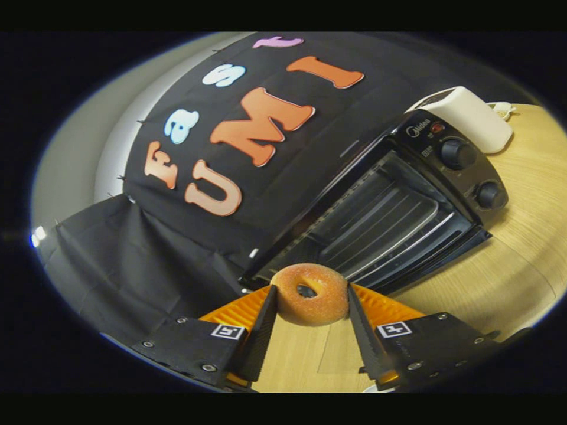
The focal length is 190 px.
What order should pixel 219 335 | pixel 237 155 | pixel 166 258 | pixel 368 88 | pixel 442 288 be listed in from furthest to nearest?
pixel 166 258, pixel 237 155, pixel 368 88, pixel 442 288, pixel 219 335

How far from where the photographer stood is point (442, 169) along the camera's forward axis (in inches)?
4.96

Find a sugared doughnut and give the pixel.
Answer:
(310,294)

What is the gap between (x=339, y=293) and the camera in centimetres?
13.0

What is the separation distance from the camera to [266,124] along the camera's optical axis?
0.649 m

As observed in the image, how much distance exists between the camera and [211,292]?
915 millimetres

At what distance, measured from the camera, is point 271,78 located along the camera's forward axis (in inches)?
21.94

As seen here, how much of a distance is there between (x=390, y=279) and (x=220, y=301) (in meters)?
0.961

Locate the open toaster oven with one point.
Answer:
(384, 213)

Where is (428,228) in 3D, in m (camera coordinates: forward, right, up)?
(0.172, 0.161, -0.020)

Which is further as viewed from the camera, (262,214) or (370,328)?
(262,214)

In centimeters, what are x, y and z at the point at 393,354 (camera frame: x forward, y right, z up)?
(4.4, 3.8, -6.2)

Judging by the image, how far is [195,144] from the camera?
0.745 metres

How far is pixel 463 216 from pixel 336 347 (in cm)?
26.1

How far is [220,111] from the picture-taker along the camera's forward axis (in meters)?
0.658

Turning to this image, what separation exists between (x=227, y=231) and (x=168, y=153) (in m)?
0.553

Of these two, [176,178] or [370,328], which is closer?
[370,328]

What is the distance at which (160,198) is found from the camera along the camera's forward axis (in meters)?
0.934

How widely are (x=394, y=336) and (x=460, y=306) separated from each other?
0.128 m
